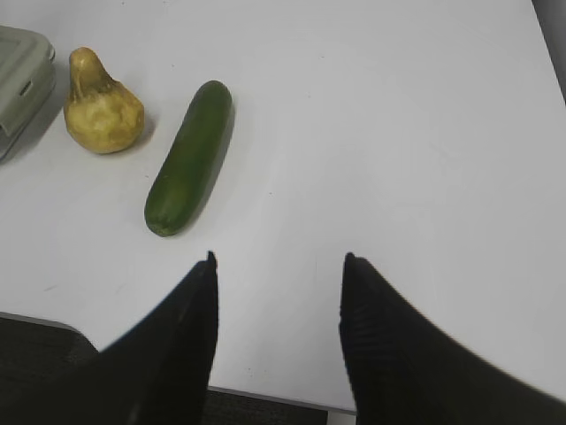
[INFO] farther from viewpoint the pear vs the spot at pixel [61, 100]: the spot at pixel [61, 100]
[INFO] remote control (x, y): not visible
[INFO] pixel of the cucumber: [187, 158]
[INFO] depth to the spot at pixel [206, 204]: 390 millimetres
